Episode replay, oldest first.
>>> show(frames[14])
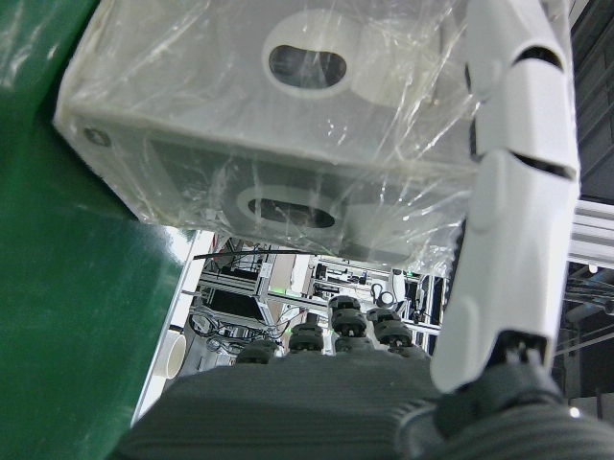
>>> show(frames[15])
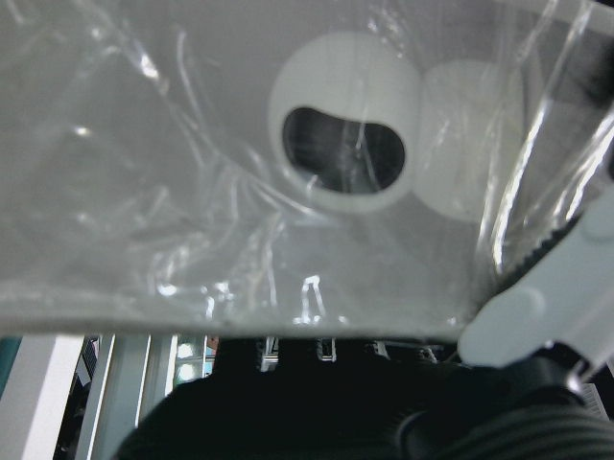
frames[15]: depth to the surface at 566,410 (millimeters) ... 146
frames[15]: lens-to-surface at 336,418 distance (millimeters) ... 164
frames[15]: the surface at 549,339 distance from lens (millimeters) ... 165
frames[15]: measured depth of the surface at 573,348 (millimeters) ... 163
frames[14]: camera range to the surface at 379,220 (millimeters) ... 146
